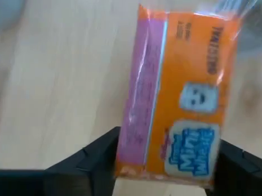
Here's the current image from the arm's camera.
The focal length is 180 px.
**Question:** Figure out the length of the orange box seen at (176, 96). Reply in plain English.
**Answer:** 64 mm, roughly.

**Question:** Please check if the orange box seen at (176, 96)'s width goes beyond 53 mm. (Y/N)
**Answer:** N

**Question:** Give me the depth of the orange box seen at (176, 96). Reply in plain English.
**Answer:** Roughly 66 mm.

